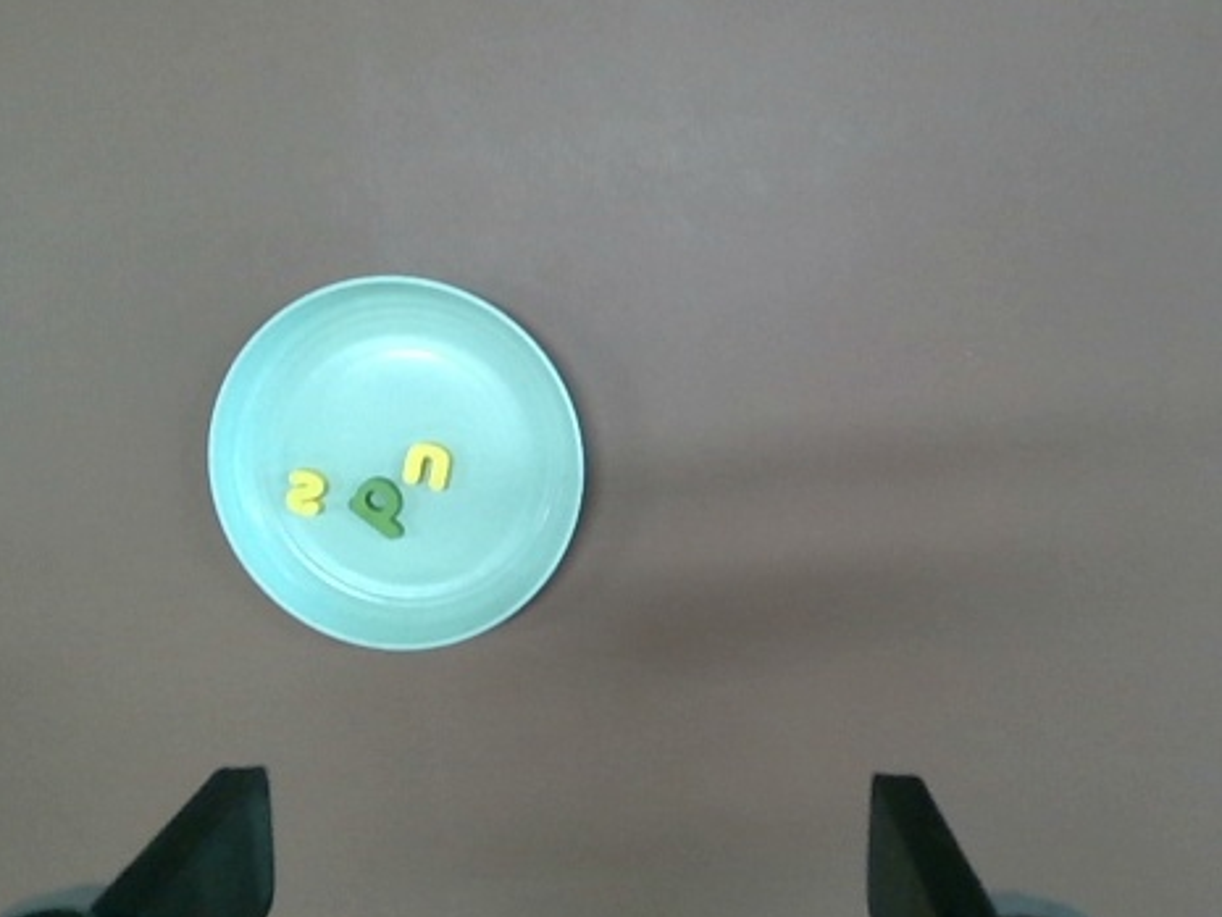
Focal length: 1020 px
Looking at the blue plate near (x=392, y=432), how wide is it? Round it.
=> 20 cm
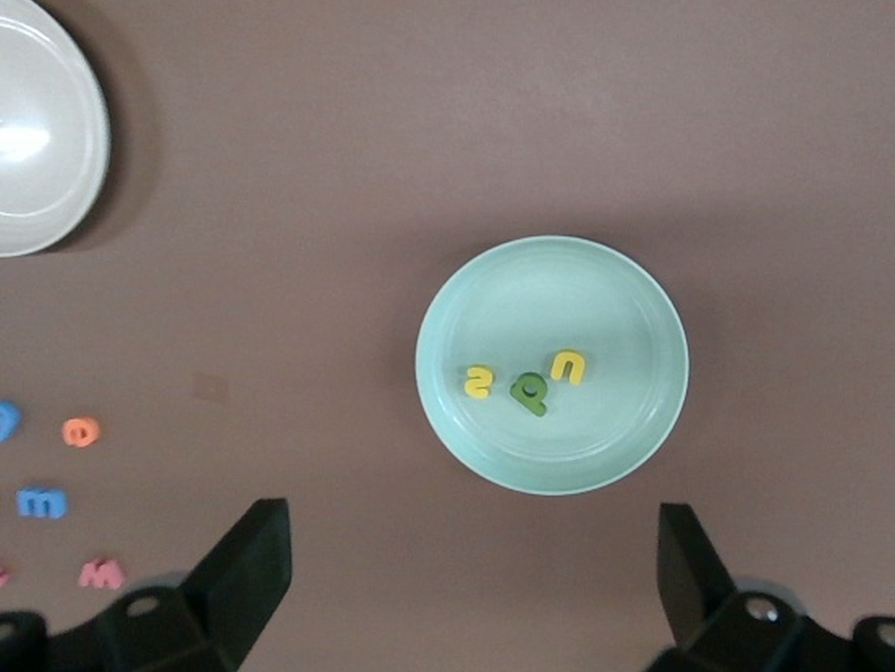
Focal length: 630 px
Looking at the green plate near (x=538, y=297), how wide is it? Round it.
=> 20 cm
